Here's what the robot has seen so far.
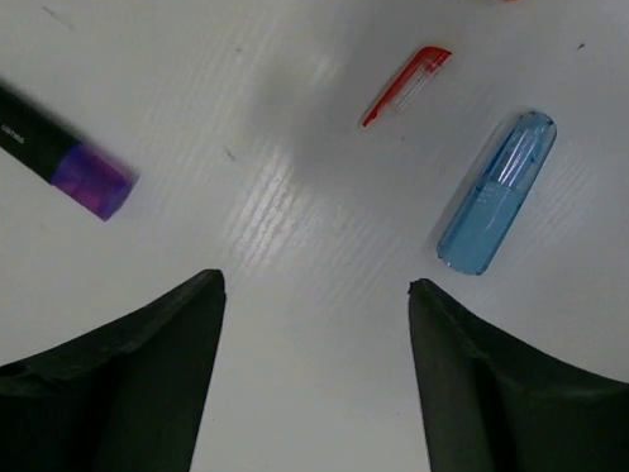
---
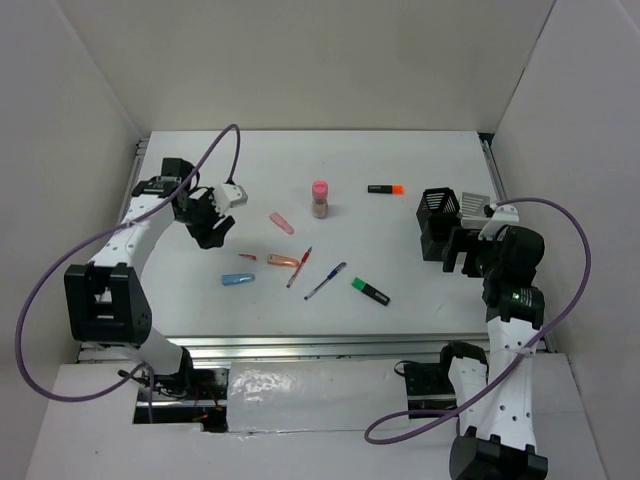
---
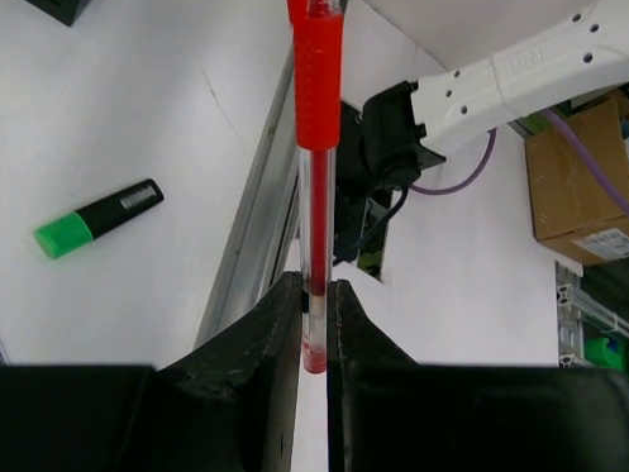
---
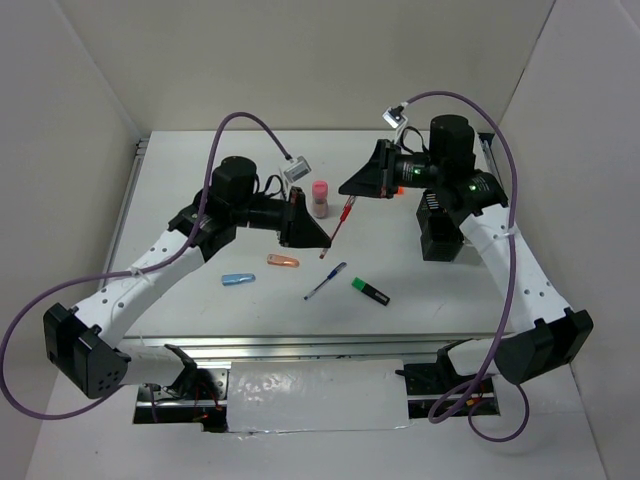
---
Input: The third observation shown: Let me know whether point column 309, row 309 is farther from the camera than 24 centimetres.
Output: no
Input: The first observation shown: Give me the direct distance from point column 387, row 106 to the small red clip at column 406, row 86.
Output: 1.3 centimetres
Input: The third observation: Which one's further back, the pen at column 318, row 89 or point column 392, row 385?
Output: the pen at column 318, row 89
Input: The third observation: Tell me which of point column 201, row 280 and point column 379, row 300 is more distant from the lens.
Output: point column 379, row 300
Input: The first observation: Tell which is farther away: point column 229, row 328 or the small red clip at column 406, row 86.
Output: point column 229, row 328
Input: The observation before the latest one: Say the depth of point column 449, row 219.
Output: 69.0 centimetres
